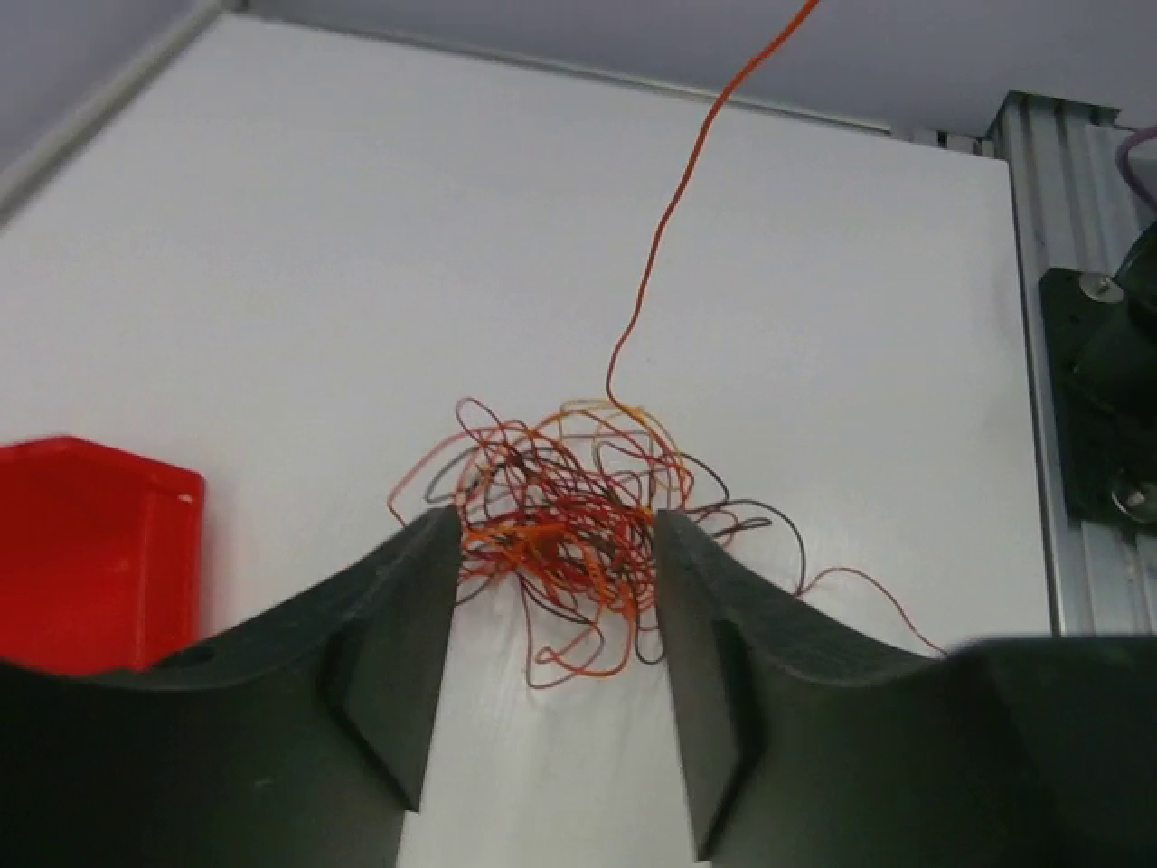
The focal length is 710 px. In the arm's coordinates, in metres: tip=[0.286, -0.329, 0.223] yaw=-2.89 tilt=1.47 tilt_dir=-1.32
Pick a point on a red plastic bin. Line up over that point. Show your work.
Red plastic bin: pixel (98, 519)
Going straight down, the gripper lands at: (557, 733)
Offset right in the picture ≈ -0.237 m
Offset up in the picture ≈ 0.096 m
Picture right, in the arm's axes = (cos(yaw), sin(yaw)) = (cos(-2.89), sin(-2.89)) = (-0.969, -0.249)
Picture up, in the arm's axes = (-sin(yaw), cos(yaw)) = (0.249, -0.969)
Move = offset right × picture right + offset up × picture up = -0.237 × (-0.969, -0.249) + 0.096 × (0.249, -0.969) = (0.254, -0.034) m
Target = tip + move = (0.286, -0.329) + (0.254, -0.034) = (0.540, -0.363) m
Distance to move = √(0.254² + (-0.034)²) = 0.256 m
Lined up before the move (within 0.02 m)? 0.256 ≥ 0.02, so no
